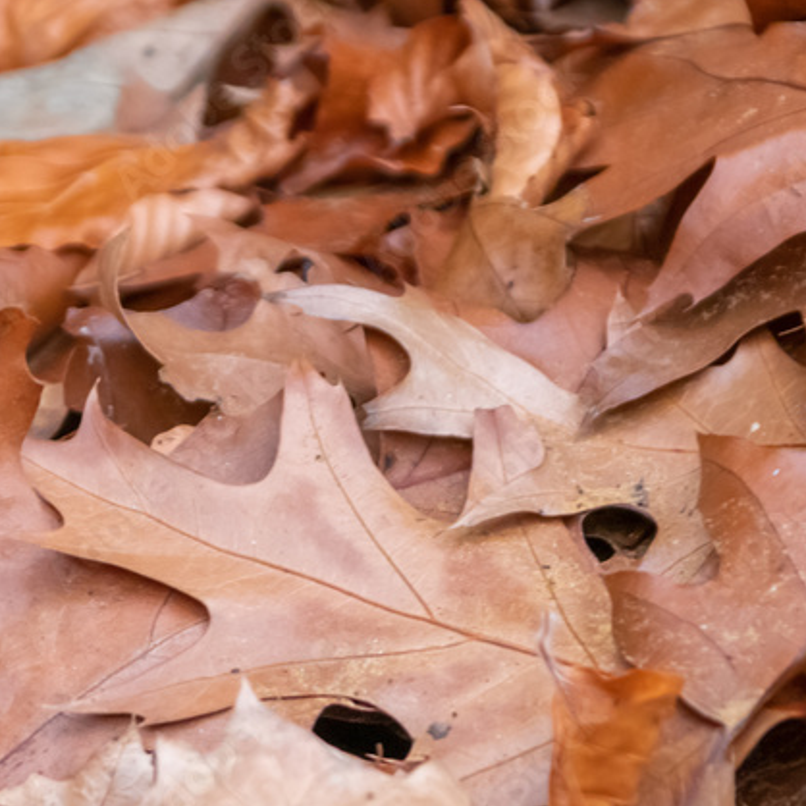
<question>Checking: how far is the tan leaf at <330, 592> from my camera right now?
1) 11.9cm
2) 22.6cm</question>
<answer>2</answer>
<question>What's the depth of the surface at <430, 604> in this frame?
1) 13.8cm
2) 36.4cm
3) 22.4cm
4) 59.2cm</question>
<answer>3</answer>
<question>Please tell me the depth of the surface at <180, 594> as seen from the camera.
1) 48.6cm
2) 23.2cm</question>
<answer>2</answer>
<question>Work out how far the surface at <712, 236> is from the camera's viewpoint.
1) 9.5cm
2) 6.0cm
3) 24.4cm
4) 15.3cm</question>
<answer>3</answer>
